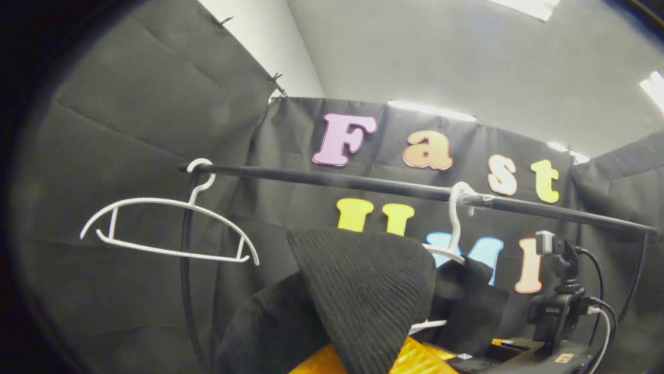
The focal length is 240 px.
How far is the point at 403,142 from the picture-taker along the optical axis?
112.4 centimetres

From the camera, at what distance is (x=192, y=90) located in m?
0.817

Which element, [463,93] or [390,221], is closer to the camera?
[390,221]

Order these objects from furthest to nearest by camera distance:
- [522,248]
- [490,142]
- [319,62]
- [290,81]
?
[319,62] > [290,81] > [490,142] > [522,248]

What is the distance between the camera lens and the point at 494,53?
1.645 m

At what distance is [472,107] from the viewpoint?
254.0 centimetres

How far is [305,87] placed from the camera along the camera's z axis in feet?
8.480

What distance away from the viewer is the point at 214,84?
0.931m

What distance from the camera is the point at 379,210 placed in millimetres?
984

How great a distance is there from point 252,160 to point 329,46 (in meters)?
2.204

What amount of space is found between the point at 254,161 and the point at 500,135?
4.502 ft

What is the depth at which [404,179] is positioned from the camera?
1.039 metres

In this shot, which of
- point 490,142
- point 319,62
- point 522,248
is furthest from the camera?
point 319,62

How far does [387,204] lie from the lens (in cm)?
98.6

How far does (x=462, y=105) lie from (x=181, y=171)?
3.201 meters

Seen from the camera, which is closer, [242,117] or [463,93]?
[242,117]

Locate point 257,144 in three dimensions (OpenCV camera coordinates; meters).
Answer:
(-0.418, -0.274, 1.243)

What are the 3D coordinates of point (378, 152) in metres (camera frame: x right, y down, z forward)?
(0.224, -0.198, 1.127)

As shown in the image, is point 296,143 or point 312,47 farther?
point 312,47

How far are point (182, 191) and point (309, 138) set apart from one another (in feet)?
2.362

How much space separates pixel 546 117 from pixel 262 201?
340.9 cm

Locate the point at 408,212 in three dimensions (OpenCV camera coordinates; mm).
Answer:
(325, 123, 942)

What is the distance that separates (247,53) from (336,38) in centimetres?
169.1
